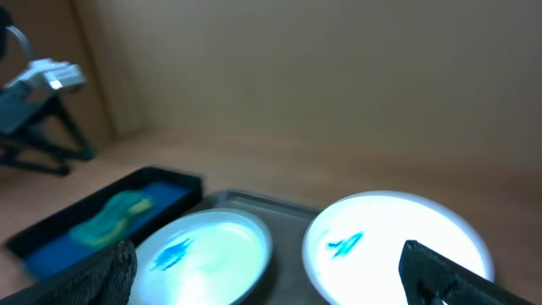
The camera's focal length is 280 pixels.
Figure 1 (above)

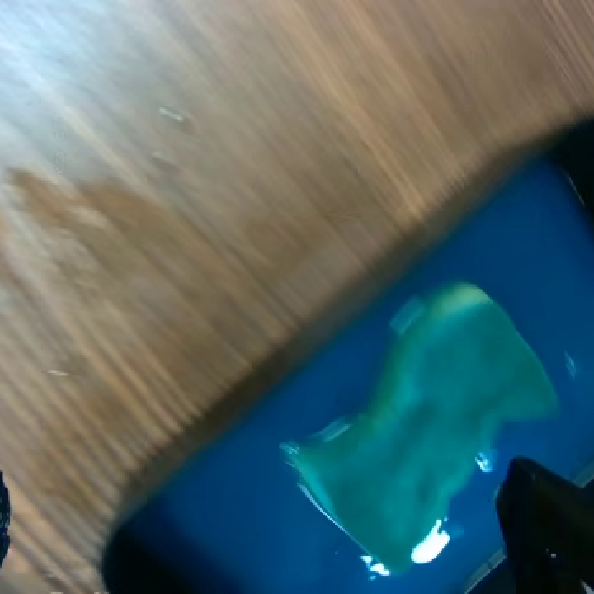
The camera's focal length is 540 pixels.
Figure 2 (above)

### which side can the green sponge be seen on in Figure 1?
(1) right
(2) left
2

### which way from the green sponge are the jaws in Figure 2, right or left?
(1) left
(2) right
1

